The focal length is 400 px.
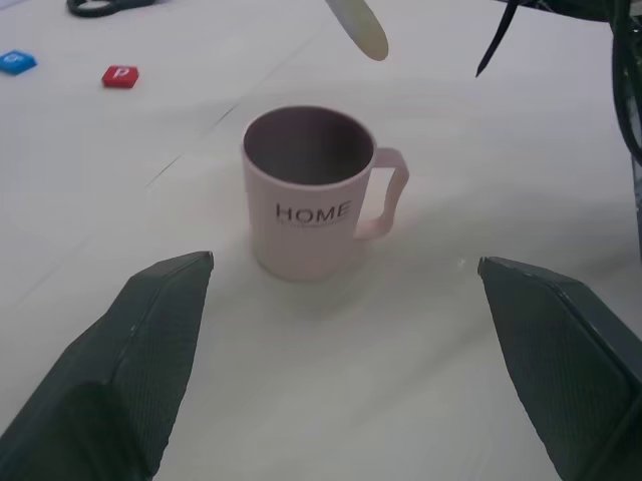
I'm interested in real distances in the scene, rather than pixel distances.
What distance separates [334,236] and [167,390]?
188mm

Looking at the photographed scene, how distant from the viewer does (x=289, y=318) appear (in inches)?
10.77

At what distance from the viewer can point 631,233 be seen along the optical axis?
340mm

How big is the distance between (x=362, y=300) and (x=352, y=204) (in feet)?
0.253

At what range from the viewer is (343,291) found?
0.940ft

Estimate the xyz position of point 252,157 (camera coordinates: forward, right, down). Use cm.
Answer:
(24.8, -4.3, -5.3)

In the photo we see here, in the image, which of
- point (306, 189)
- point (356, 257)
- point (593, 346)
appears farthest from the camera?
point (356, 257)

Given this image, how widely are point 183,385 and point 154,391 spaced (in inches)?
0.54

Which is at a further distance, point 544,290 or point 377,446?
point 377,446

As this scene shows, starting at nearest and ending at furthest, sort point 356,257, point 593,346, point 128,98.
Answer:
1. point 593,346
2. point 356,257
3. point 128,98

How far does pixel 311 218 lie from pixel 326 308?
7.5 centimetres

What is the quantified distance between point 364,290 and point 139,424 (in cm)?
23.3

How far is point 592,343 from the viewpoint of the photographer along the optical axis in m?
0.063

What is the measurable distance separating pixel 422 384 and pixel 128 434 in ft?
0.709

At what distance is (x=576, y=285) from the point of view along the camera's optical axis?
0.075m

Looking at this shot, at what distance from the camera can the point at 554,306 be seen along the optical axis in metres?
0.072

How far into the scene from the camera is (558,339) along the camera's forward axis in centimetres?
7.0

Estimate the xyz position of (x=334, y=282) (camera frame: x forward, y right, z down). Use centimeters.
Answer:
(29.1, 1.0, 2.9)

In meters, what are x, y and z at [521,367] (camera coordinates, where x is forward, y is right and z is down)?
(0.082, 0.042, 0.026)

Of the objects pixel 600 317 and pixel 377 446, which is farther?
pixel 377 446

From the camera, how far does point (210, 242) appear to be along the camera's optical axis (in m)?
0.310

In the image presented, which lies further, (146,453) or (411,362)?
(411,362)

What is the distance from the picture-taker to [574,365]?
0.217ft
